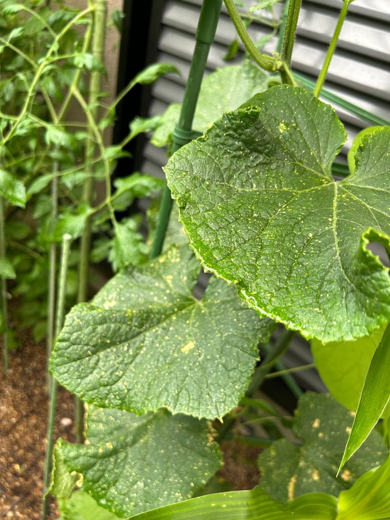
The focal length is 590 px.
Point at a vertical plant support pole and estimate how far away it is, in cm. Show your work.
Pixel: (52, 271)
Edges: (47, 382), (55, 160)
Apparent span = √((55 - 47)² + (382 - 160)²) = 222 px
Actual span ≈ 35.0 cm
Depth = focal length × actual span / apparent span = 590 × 35.0 / 222 = 93.0 cm
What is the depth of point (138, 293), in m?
0.69
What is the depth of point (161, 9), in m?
1.13
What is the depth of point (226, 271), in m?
0.48
